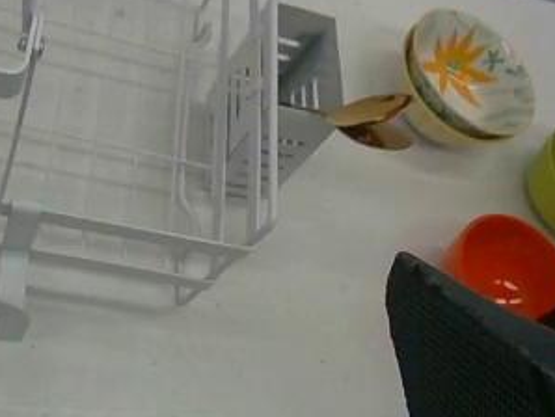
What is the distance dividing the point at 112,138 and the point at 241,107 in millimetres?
103

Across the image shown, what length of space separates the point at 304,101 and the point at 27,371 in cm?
24.5

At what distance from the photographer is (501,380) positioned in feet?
0.328

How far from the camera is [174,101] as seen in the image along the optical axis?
53.8cm

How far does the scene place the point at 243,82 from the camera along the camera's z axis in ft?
1.520

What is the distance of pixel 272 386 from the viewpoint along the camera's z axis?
474 millimetres

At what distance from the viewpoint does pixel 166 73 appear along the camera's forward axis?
1.794ft

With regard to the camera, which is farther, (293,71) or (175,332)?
(293,71)

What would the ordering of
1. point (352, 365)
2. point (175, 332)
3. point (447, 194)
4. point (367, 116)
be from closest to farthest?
point (367, 116), point (175, 332), point (352, 365), point (447, 194)

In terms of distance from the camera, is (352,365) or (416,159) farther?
(416,159)

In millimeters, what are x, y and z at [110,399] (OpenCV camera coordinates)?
(-99, 113, 423)

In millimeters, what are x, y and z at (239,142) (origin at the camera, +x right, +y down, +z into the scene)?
(-25, -41, 454)

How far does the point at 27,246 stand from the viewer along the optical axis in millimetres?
368

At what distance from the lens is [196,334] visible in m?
0.465

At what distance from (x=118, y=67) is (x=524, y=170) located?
0.377 m

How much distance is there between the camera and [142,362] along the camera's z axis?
0.441 metres

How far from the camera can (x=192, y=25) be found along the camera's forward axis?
1.899ft

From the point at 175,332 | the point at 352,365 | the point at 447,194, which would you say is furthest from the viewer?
the point at 447,194

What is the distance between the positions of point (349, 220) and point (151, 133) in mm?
164

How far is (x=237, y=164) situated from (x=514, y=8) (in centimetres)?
45.7

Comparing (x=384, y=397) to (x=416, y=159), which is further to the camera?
(x=416, y=159)

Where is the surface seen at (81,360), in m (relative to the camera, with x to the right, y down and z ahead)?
(-0.117, 0.090, 0.424)

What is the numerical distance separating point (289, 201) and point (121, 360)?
0.584 feet
